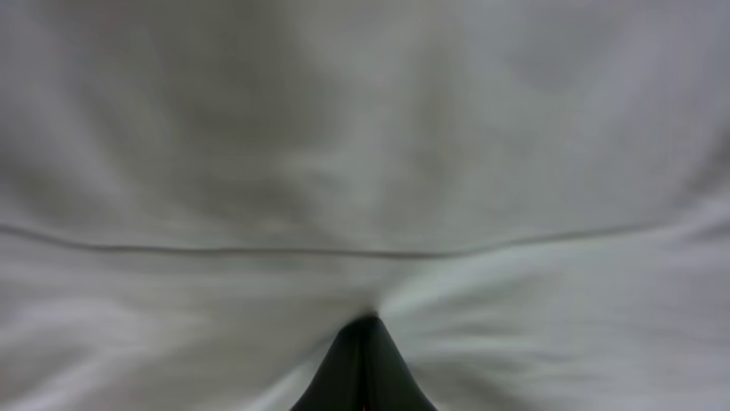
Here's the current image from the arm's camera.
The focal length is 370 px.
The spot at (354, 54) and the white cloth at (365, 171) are 1 inch apart.
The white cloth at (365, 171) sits 3 inches from the camera.
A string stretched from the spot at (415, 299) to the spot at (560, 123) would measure 2 inches.
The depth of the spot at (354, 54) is 3 inches.
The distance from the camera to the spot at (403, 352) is 4 inches.
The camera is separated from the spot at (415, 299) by 4 inches.
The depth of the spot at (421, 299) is 4 inches.
